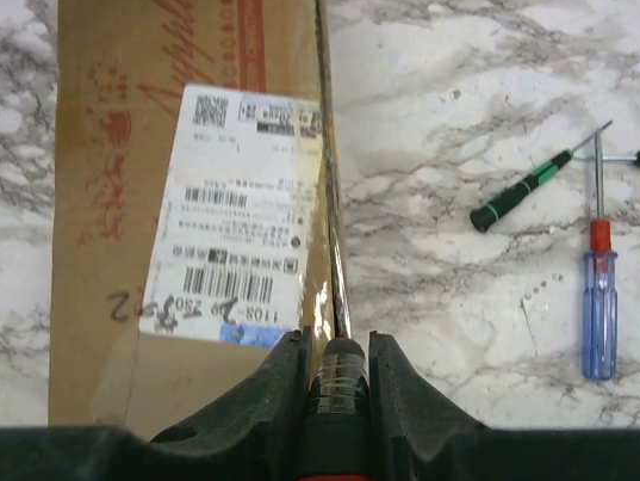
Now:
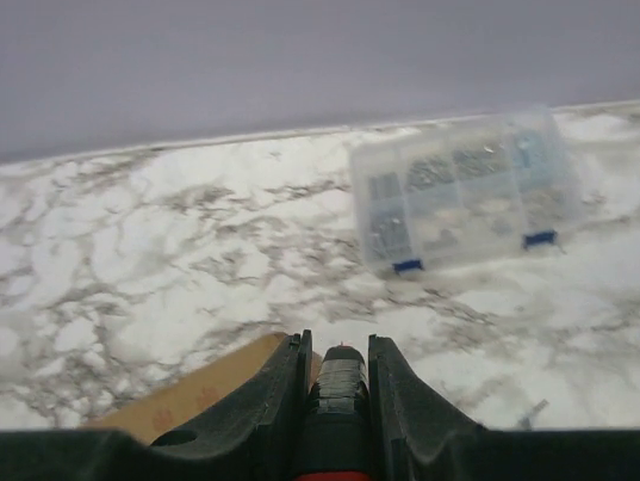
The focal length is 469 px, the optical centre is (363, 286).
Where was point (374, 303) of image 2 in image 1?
[429, 7]
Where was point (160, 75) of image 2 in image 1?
out of view
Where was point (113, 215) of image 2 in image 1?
out of view
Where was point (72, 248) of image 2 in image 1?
out of view
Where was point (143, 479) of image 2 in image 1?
on the gripper
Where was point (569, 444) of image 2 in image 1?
on the gripper
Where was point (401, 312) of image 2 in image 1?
[460, 20]
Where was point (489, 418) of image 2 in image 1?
[554, 135]
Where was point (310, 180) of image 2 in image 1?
out of view
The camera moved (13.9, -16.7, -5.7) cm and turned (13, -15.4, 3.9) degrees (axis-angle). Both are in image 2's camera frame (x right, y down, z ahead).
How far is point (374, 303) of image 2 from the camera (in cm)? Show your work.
Match in image 1: (429, 7)
Lens distortion: small
With the camera's turn undone = (429, 7) rotated by (-13, 15.4, -3.9) degrees = (536, 115)
Parallax in y = 115 - 303 = -188 px
Pixels from centre = 115 - 286 = -171 px
Depth = (focal length · move down - pixels from centre · move ahead) / parallax = (469 · (-16.7) - (-171) · (-5.7)) / (-188) = (-7832.3 - 974.7) / (-188) = -8807 / (-188) = 46.8 cm
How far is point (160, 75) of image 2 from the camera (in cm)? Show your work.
Match in image 1: out of view, so can't triangulate
Estimated depth ≈ 50.7 cm
